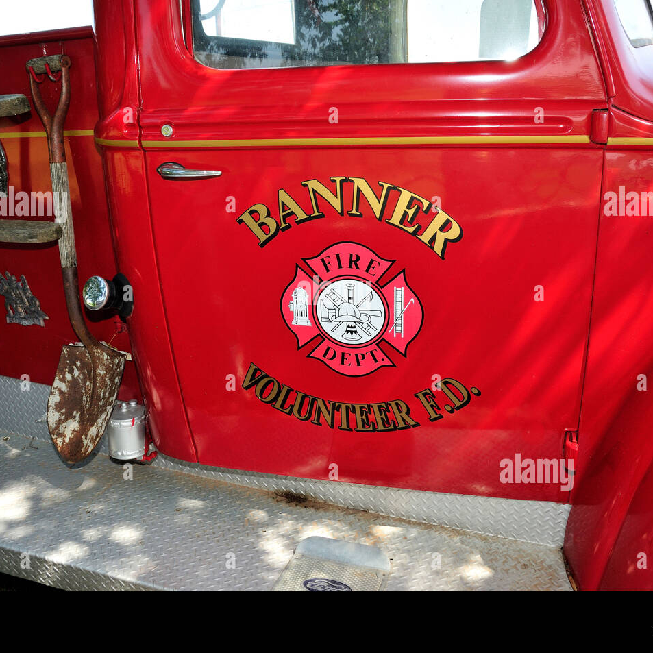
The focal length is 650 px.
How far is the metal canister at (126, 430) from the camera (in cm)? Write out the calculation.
Endpoints: (131, 399), (130, 461)
Actual span ≈ 18.4 cm
Span in pixels = √((131 − 130)² + (461 − 399)²) = 62 px
Depth = focal length × actual span ÷ span in pixels = 650 × 18.4 ÷ 62 = 192.9 cm
